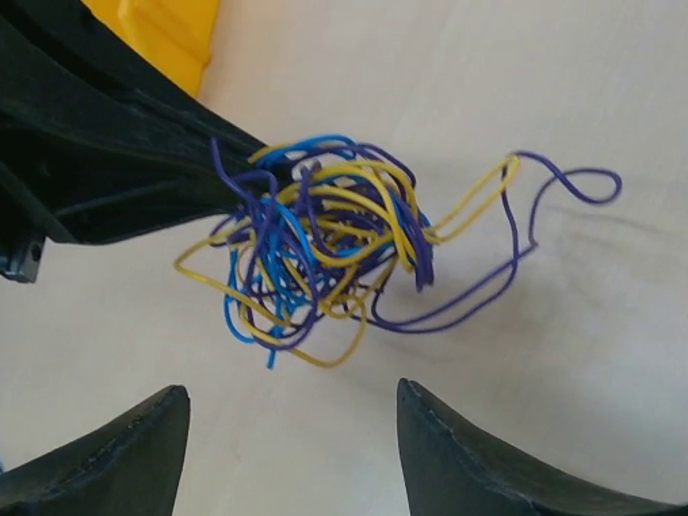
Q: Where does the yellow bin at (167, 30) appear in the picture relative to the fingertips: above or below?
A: Above.
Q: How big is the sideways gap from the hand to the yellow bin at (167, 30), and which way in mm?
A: Left by 94 mm.
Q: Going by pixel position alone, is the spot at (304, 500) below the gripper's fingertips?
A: Yes.
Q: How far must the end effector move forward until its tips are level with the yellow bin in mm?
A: Approx. 320 mm.
